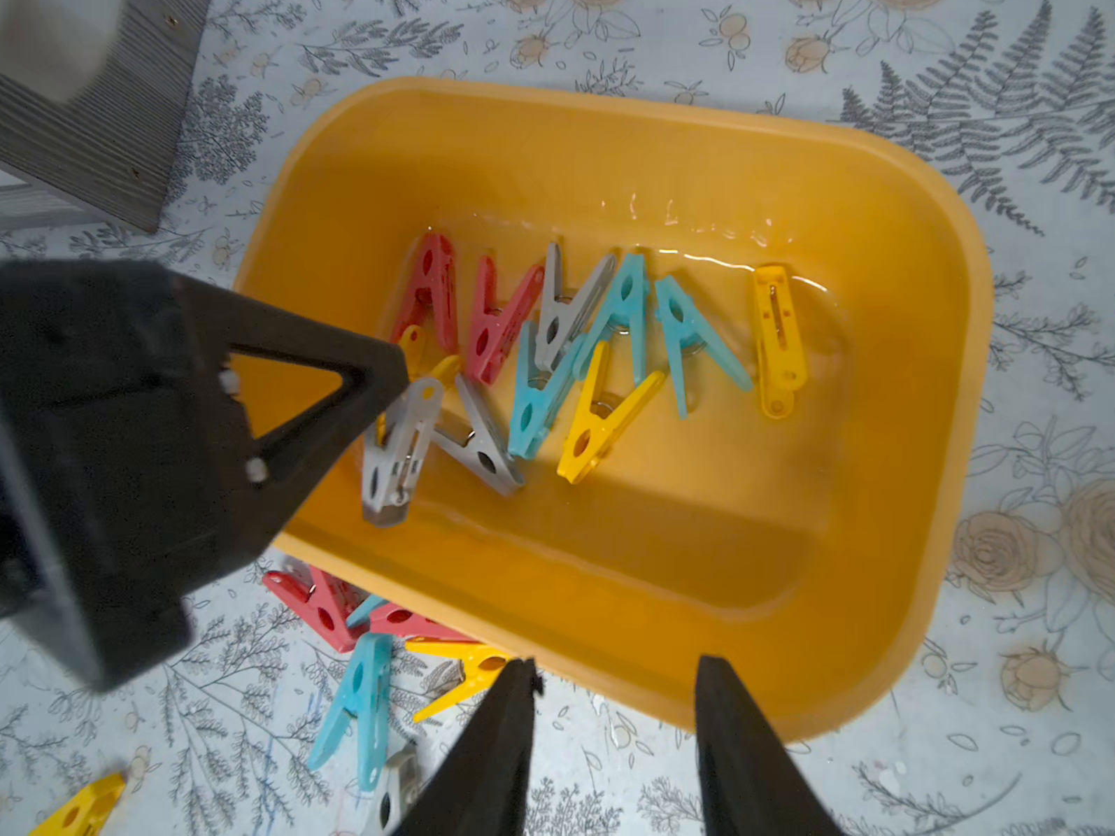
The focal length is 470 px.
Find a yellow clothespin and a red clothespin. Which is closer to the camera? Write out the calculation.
Yellow clothespin: pixel (782, 365), depth ≈ 18.6 cm
Red clothespin: pixel (497, 324), depth ≈ 21.3 cm
Depths: 18.6 < 21.3
Answer: yellow clothespin
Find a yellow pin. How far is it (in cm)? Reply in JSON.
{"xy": [474, 659], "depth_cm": 19.2}
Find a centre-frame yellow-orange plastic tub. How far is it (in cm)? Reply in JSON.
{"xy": [754, 540], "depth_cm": 18.6}
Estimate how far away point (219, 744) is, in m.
0.220
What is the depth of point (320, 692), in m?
0.214
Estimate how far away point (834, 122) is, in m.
0.210
